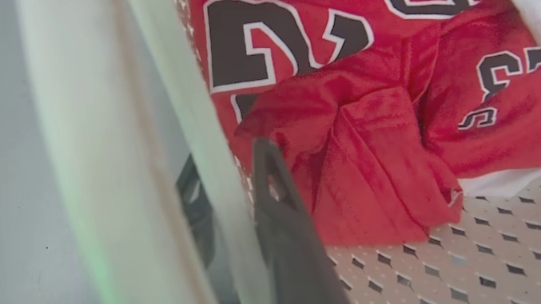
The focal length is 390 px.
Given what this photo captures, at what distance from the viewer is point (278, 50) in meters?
0.179

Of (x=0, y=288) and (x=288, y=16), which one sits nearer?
(x=288, y=16)

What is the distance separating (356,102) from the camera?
0.218 m

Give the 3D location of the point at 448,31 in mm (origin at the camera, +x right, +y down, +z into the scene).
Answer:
(101, -69, 223)

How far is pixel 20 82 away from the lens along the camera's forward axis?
0.415 m

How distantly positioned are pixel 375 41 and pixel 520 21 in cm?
8.6

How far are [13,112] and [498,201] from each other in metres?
0.465

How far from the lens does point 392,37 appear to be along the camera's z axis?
0.203 meters

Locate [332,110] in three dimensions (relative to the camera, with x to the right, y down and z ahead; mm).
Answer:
(34, -24, 221)

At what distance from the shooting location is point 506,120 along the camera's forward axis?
0.227 m

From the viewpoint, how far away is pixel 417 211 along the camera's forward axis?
0.732ft

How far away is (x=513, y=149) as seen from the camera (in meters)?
0.228

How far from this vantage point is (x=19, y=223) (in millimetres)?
443

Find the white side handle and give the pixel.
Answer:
[79, 91]

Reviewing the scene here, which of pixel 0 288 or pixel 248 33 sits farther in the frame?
pixel 0 288

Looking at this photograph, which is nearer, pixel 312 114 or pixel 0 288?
pixel 312 114

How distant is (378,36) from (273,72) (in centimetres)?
6.1

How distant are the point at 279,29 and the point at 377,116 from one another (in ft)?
0.254
